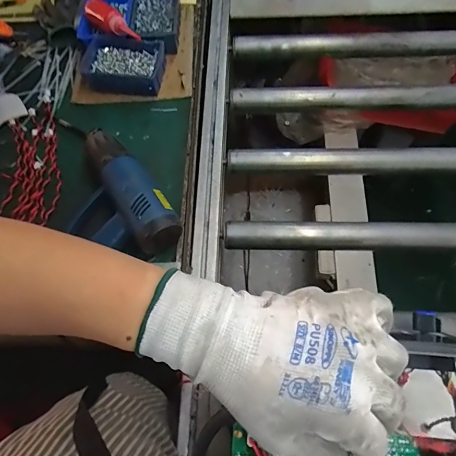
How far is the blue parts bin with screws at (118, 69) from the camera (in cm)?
70.3
